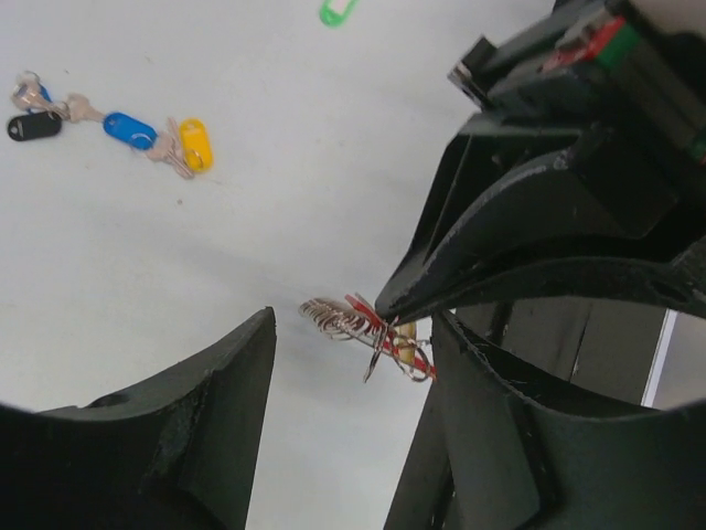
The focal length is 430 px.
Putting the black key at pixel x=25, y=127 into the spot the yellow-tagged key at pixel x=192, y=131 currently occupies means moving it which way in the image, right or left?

right

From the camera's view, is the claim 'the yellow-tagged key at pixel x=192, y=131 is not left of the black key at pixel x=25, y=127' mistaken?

no

